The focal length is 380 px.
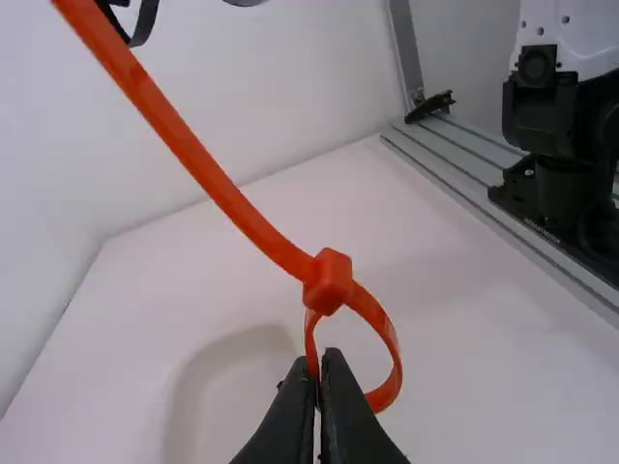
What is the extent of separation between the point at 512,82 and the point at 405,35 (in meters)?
0.51

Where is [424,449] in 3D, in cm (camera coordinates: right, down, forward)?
(8.2, 16.4, 28.8)

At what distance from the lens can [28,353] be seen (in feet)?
1.87

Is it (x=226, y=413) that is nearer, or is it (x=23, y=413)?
(x=226, y=413)

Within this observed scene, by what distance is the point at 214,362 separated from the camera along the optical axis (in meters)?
0.42

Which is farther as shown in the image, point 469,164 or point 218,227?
point 218,227

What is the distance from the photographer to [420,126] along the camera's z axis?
0.75 m

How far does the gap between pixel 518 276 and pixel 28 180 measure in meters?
0.85

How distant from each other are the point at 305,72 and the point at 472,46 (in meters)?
0.35

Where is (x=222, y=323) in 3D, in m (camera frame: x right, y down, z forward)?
(-0.123, 0.113, 0.488)

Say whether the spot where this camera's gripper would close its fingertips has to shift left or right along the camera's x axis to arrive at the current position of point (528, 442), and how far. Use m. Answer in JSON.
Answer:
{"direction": "right", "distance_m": 0.151}

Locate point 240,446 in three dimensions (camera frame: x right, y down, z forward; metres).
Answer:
(-0.069, 0.188, 0.335)

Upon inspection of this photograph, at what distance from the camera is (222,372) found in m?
0.41

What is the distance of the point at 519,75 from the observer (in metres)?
0.31

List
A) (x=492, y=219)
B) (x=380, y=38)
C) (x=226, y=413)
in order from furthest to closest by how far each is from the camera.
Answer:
1. (x=380, y=38)
2. (x=492, y=219)
3. (x=226, y=413)

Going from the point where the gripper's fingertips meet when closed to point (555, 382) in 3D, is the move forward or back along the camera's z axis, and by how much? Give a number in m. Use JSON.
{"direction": "forward", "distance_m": 0.202}

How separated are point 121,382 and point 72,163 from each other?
549mm

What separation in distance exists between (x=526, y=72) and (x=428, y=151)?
0.35 meters

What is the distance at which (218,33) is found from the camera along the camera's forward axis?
0.73m

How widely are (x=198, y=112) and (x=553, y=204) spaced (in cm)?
68.2

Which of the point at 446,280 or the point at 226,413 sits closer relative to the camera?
the point at 226,413

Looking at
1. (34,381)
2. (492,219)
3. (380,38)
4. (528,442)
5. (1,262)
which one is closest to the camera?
(528,442)

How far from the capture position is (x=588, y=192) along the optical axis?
336mm

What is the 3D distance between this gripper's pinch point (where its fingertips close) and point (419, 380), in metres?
0.28

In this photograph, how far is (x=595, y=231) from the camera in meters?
0.35

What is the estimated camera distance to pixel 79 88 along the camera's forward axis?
72.9 cm

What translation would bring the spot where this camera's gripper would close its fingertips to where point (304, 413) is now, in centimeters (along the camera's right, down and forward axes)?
(-0.3, -0.4, -3.0)
